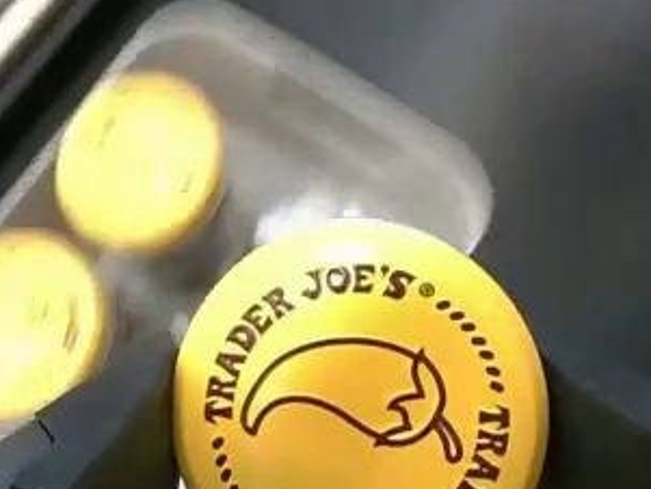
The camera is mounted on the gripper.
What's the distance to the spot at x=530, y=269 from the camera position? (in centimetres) It's roughly 31.4 centimetres from the lens.
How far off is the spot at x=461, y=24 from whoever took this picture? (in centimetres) Around 34.8 centimetres.
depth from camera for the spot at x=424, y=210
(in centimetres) That's 26.5 centimetres.
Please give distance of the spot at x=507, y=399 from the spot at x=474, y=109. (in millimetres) Looks like 268 millimetres.
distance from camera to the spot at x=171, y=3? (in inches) I'd say 13.9 inches.
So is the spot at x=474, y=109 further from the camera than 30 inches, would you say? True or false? false
